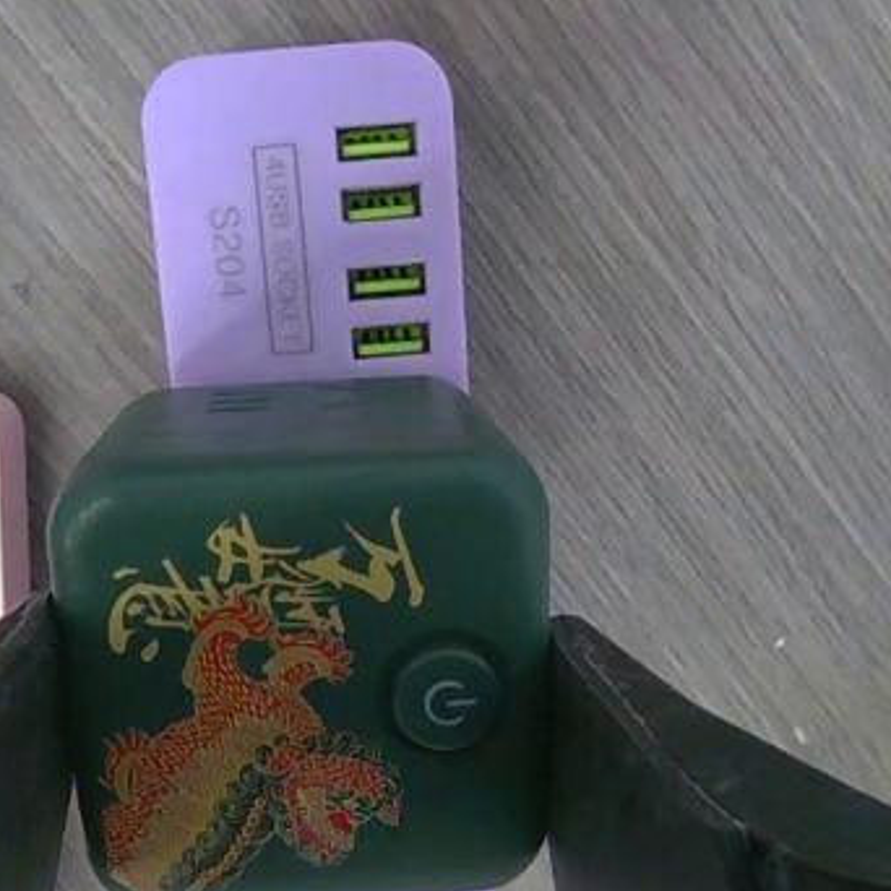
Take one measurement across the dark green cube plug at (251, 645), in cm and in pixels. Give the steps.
Physical size ~ 5.5 cm
Edges: (61, 656), (547, 629)
Size in pixels = sqrt((547 - 61)**2 + (656 - 629)**2) = 487 px
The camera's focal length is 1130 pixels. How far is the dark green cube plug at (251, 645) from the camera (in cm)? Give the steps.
Distance = focal length * physical size / size in pixels = 1130 * 5.5 / 487 = 12.8 cm
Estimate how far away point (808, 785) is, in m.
0.09
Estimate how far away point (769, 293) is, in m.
0.21
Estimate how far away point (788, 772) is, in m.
0.09
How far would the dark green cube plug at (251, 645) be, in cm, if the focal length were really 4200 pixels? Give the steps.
Distance = focal length * physical size / size in pixels = 4200 * 5.5 / 487 = 47.4 cm
